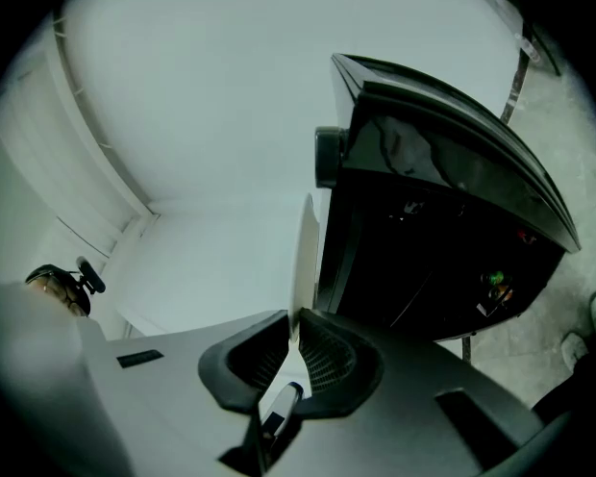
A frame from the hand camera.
<question>Would point (x=242, y=288) be farther from the viewpoint than point (x=202, y=247)? True or false?</question>
<answer>False.</answer>
<question>Less than 19 inches between the lens and point (x=283, y=258)? True or false?</question>
<answer>False.</answer>
<question>depth of point (x=260, y=198)</question>
<answer>Around 36.2 inches.</answer>
<question>From where this photo was taken, how far away is point (x=255, y=236)?</question>
<answer>Around 36.4 inches.</answer>
<question>Compared with point (x=167, y=253), is point (x=178, y=323) farther from the camera? True or false?</question>
<answer>False.</answer>
